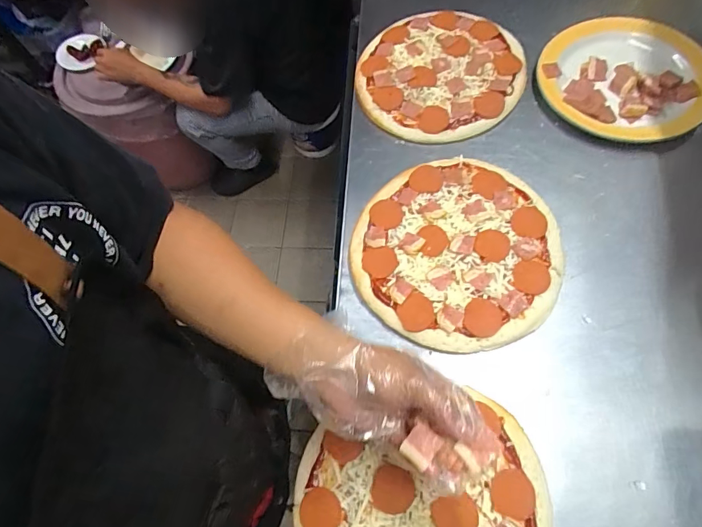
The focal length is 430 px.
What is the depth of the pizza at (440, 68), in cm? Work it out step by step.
Edges: (354, 76), (527, 76)
Physical span ~ 26.9 cm
Apparent span = 527 - 354 = 173 px
Depth = focal length * physical span / apparent span = 430 * 26.9 / 173 = 66.9 cm
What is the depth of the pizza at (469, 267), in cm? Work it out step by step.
Edges: (347, 254), (564, 254)
Physical span ~ 27.7 cm
Apparent span = 564 - 347 = 217 px
Depth = focal length * physical span / apparent span = 430 * 27.7 / 217 = 54.9 cm
